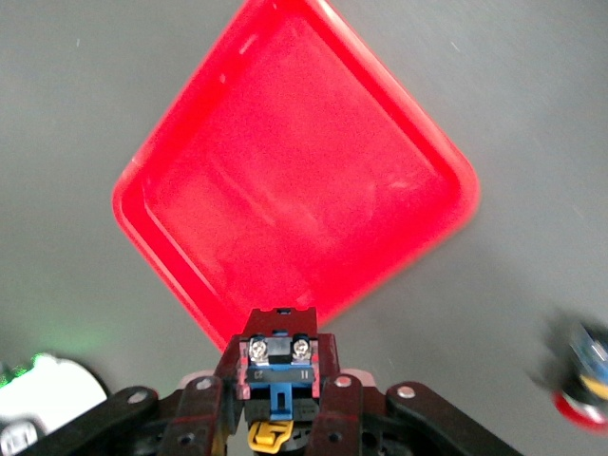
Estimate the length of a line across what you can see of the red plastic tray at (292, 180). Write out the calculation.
Real span: about 26.8 cm
Edges: (191, 78), (372, 288)
Span in pixels = sqrt((372 - 191)^2 + (288 - 78)^2) = 277 px
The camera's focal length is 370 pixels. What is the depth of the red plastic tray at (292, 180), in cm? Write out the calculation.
Distance from the camera = focal length * real span / span in pixels = 370 * 26.8 / 277 = 35.8 cm
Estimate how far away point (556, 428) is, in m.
0.346
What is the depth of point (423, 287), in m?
0.357
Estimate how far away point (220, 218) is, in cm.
41.7
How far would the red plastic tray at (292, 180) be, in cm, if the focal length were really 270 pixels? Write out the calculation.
Distance from the camera = focal length * real span / span in pixels = 270 * 26.8 / 277 = 26.1 cm
